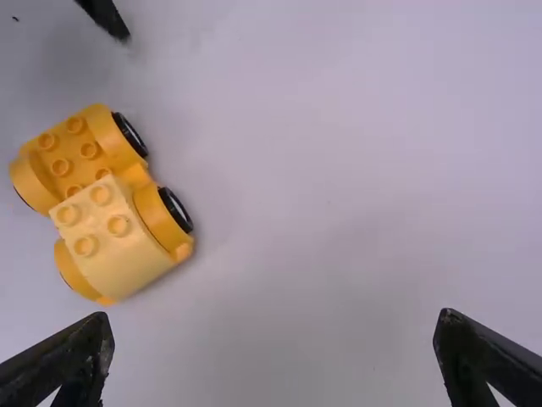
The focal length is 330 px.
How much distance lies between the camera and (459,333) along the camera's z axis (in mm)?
82

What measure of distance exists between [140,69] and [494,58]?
212mm

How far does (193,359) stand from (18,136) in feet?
0.527

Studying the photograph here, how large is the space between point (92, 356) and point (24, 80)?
188mm

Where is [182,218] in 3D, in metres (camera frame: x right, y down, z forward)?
(-0.043, 0.005, 0.159)

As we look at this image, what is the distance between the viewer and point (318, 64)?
7.73 inches

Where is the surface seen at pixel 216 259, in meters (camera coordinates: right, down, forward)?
(-0.030, 0.028, 0.179)

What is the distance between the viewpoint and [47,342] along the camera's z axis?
0.074m

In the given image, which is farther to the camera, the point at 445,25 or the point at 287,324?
the point at 445,25

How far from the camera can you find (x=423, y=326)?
0.173 metres

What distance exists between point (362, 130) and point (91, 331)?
16.3 centimetres

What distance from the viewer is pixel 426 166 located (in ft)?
0.611

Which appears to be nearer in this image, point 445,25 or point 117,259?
point 117,259

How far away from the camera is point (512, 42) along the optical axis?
19.8 cm

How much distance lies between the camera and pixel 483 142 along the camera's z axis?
0.188m

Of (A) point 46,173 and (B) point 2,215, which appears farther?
(B) point 2,215

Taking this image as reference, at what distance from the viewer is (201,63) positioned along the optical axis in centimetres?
19.7
